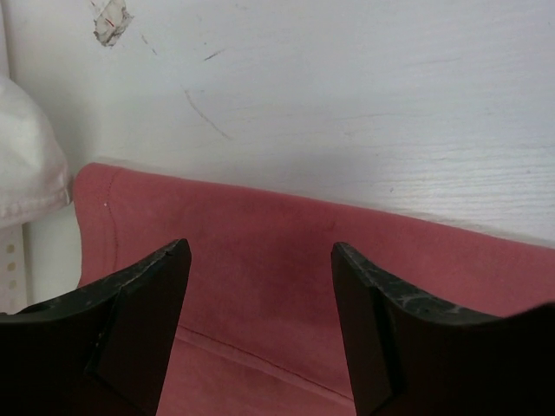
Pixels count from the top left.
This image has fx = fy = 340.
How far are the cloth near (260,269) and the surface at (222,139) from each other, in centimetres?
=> 7.4 cm
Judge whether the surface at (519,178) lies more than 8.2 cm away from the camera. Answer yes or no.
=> yes
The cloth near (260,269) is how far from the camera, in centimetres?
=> 18.4 cm
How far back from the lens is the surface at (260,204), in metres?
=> 0.183 m
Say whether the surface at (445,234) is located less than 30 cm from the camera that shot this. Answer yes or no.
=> yes
